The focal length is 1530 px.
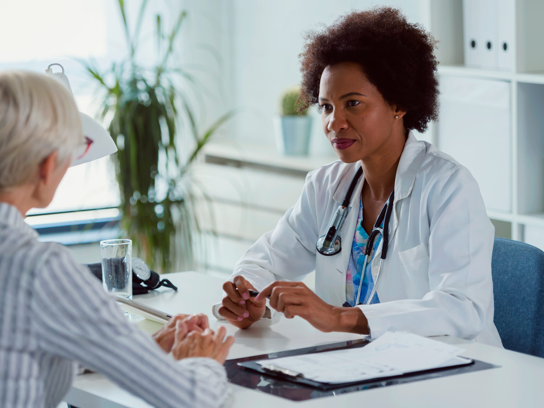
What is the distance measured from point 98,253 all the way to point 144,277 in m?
4.50

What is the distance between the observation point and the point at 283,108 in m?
7.84

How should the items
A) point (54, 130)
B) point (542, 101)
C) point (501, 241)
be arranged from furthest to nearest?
point (542, 101) → point (501, 241) → point (54, 130)

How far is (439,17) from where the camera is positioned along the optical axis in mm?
5891

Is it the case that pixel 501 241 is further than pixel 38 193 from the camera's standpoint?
Yes

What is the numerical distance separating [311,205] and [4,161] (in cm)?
229

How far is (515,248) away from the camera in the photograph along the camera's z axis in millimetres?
3956

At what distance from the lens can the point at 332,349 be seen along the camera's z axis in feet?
10.2

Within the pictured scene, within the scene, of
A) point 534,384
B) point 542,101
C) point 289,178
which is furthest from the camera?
point 289,178

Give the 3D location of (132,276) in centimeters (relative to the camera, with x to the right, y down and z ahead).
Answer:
(-38, 20, 420)

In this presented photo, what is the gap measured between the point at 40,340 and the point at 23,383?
9cm

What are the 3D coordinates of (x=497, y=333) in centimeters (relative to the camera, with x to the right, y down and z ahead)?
(56, 32, 379)

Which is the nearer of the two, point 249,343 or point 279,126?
point 249,343

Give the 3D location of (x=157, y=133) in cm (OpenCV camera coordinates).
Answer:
(-55, -34, 743)

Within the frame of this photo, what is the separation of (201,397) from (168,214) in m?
5.47

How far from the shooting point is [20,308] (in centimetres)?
214

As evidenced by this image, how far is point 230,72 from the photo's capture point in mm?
9261

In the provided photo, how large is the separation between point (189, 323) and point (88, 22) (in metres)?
5.54

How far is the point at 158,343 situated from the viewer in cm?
291

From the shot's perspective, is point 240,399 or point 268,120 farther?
point 268,120

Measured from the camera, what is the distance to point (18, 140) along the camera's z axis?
220 cm

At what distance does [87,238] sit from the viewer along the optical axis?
870 centimetres

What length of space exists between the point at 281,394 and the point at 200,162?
6.30m
